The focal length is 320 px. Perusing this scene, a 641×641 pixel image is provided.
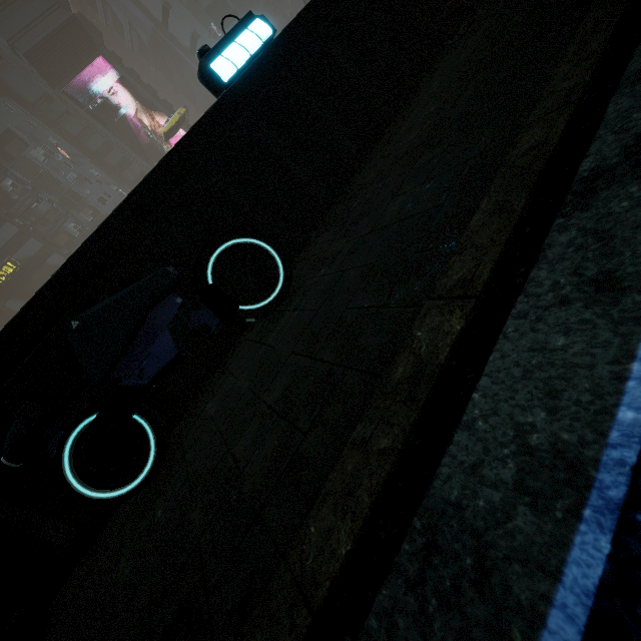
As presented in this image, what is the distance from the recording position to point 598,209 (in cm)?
115

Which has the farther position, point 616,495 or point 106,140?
point 106,140

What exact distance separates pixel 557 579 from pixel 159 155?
82.8m

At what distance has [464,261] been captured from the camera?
4.94 ft

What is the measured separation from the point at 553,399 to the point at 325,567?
0.89 m

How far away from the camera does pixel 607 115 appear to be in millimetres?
1444

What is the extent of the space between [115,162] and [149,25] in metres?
36.7

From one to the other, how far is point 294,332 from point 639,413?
7.31 ft

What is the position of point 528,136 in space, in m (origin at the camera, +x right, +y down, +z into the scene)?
(1.13, -1.00, 1.75)

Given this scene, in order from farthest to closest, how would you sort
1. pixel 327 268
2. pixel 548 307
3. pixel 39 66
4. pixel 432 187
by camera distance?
pixel 39 66
pixel 327 268
pixel 432 187
pixel 548 307

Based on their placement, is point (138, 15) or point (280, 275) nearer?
point (280, 275)

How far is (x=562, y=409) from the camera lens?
0.84m

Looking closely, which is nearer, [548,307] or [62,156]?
[548,307]

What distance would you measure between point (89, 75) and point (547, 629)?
86345mm

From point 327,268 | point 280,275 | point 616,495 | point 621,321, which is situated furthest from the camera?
point 280,275

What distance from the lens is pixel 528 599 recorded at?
2.21ft

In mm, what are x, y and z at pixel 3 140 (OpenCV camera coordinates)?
(-44075, -24997, 44562)

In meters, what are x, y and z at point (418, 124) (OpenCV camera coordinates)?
(1.18, -2.36, 3.87)

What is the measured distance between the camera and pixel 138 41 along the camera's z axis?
70.7 metres

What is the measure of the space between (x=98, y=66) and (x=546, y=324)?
3074 inches

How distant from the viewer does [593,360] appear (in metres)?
0.85

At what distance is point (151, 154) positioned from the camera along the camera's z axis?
2625 inches

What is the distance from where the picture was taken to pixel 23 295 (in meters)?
42.4
